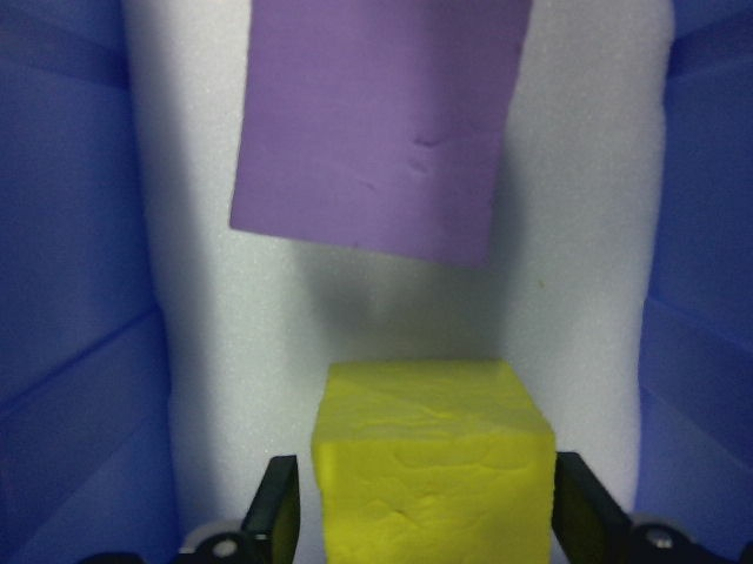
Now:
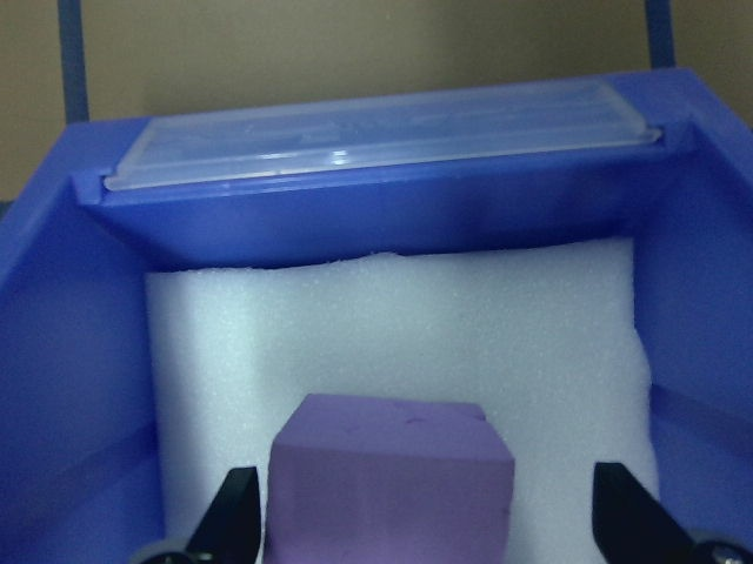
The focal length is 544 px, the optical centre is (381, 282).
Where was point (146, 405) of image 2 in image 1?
[115, 26]
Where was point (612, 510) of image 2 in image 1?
on the gripper
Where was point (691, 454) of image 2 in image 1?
[711, 91]
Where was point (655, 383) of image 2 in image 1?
[680, 35]
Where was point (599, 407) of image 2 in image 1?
[615, 63]
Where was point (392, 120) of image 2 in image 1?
out of view
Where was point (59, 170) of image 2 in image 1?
out of view
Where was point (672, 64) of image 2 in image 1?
out of view
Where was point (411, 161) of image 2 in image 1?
out of view
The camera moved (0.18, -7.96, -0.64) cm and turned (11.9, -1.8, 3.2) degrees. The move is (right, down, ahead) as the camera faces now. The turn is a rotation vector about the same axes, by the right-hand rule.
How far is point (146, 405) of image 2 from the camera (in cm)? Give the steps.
In image 1: (115, 26)
Lens distortion: small
Corrected for the turn = (115, 26) rotated by (-11.9, 1.8, -3.2) degrees = (143, 169)
Disparity in y = 169 - 405 = -236 px
Pixels from centre = 169 - 282 = -113 px
Depth = (focal length * move down - pixels from centre * move ahead) / disparity = (544 * (-7.96) - (-113) * (-0.64)) / (-236) = (-4330.24 - 72.32) / (-236) = -4402.56 / (-236) = 18.7 cm
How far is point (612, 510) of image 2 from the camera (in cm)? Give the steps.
In image 1: it moves with the camera, so can't triangulate
Depth ~ 12.8 cm
